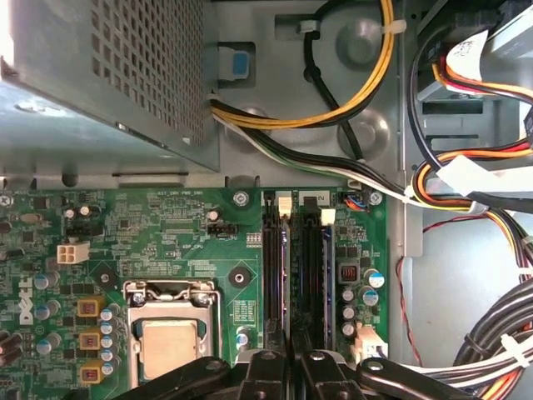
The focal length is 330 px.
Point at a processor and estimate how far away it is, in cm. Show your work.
Location: (170, 347)
Edge pixels: (141, 349), (196, 349)
Size in pixels = 196 - 141 = 55 px
Physical size ≈ 3.0 cm
Distance = focal length × physical size / size in pixels = 330 × 3.0 / 55 = 18.0 cm
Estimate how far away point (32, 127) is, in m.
0.066
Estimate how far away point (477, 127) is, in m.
0.181
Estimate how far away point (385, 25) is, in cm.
12.9
